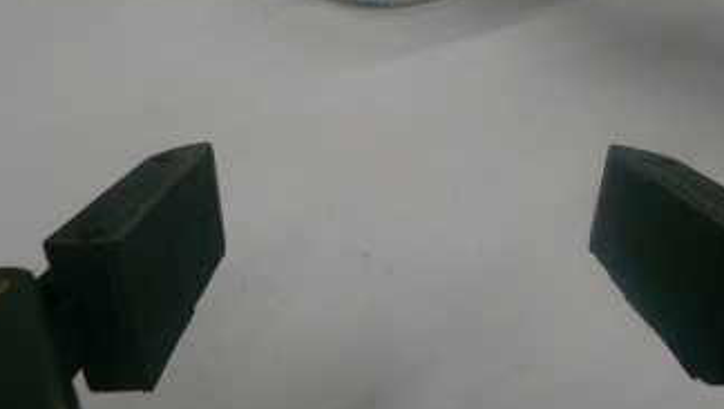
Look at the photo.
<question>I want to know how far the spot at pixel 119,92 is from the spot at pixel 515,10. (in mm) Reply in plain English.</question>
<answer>A string stretched from the spot at pixel 119,92 to the spot at pixel 515,10 would measure 246 mm.</answer>
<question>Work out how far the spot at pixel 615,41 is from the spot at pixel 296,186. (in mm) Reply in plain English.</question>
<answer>Measured point to point, the spot at pixel 615,41 and the spot at pixel 296,186 are 241 mm apart.</answer>
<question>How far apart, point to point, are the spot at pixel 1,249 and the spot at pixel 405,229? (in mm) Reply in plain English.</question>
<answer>The direct distance between the spot at pixel 1,249 and the spot at pixel 405,229 works out to 135 mm.</answer>
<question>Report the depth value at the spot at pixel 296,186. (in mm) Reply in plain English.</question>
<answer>The z-distance from the camera to the spot at pixel 296,186 is 192 mm.</answer>
